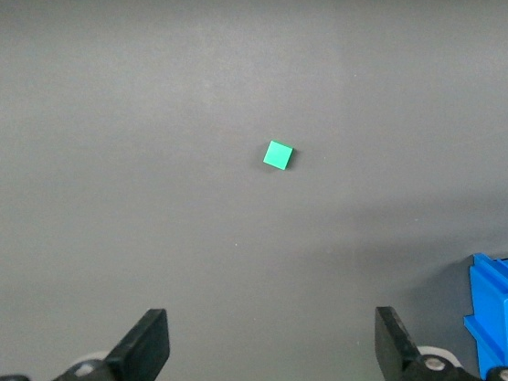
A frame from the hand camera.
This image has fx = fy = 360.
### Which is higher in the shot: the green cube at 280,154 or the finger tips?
the green cube at 280,154

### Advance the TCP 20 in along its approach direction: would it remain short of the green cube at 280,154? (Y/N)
N

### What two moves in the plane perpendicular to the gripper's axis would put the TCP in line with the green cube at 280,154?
left by 0.5 in, up by 3.7 in

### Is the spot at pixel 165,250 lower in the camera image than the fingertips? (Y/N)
N

